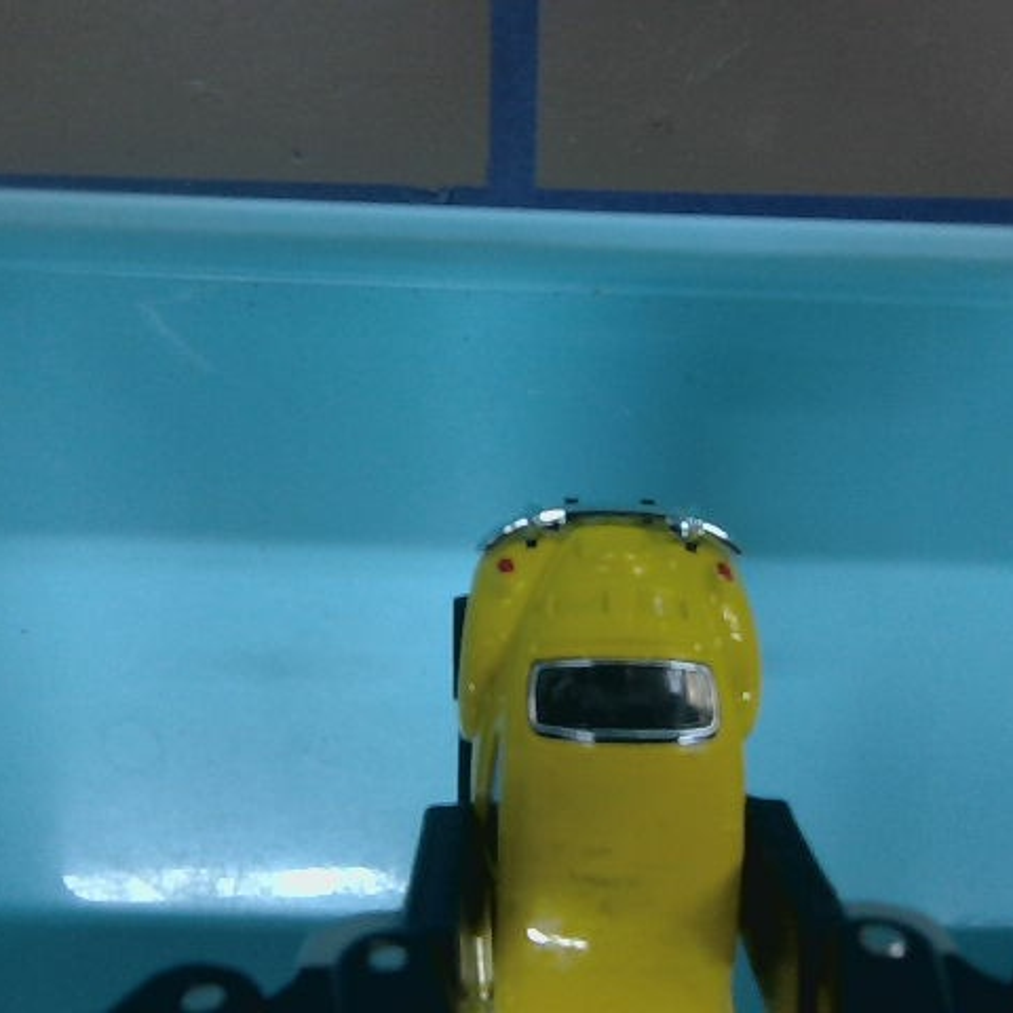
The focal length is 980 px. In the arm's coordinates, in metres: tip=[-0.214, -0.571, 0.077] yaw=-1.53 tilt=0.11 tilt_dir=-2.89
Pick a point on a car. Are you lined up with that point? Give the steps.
Car: pixel (608, 670)
Where the gripper would land: (606, 866)
Offset right in the picture ≈ -0.001 m
Offset up in the picture ≈ 0.041 m
Picture right, in the arm's axes = (cos(yaw), sin(yaw)) = (cos(-1.53), sin(-1.53)) = (0.041, -0.999)
Picture up, in the arm's axes = (-sin(yaw), cos(yaw)) = (0.999, 0.041)
Move = offset right × picture right + offset up × picture up = -0.001 × (0.041, -0.999) + 0.041 × (0.999, 0.041) = (0.041, 0.003) m
Goal = tip + move = (-0.214, -0.571) + (0.041, 0.003) = (-0.173, -0.568) m
Distance to move = √(0.041² + 0.003²) = 0.041 m
Lined up (within 0.02 m)? 0.041 ≥ 0.02, so no
